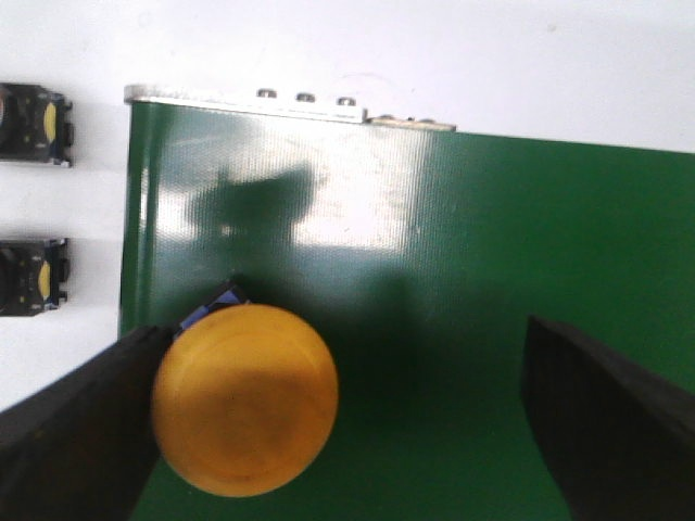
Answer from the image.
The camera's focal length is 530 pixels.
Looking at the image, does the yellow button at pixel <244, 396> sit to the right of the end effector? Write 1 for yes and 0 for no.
0

